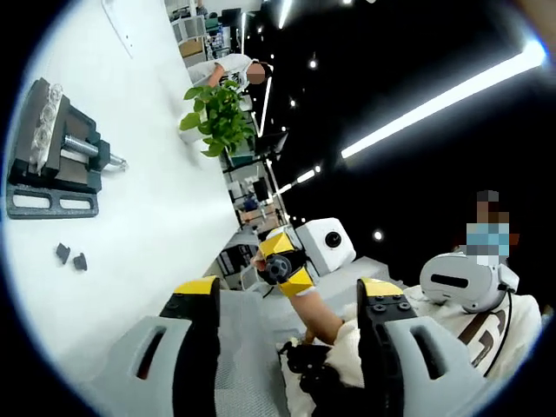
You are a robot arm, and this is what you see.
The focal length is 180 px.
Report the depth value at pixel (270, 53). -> 4.157m
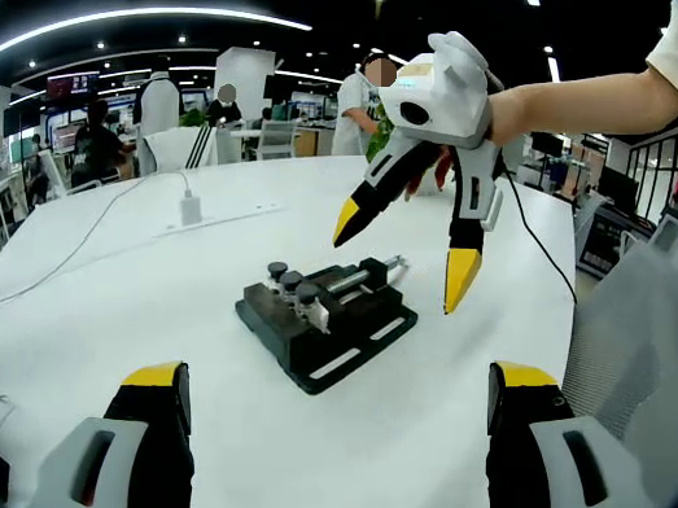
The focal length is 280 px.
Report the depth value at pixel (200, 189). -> 0.666m
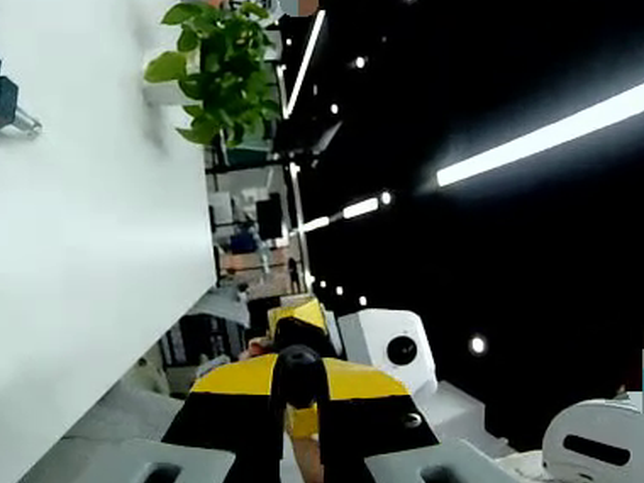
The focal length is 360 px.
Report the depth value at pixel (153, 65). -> 0.571m
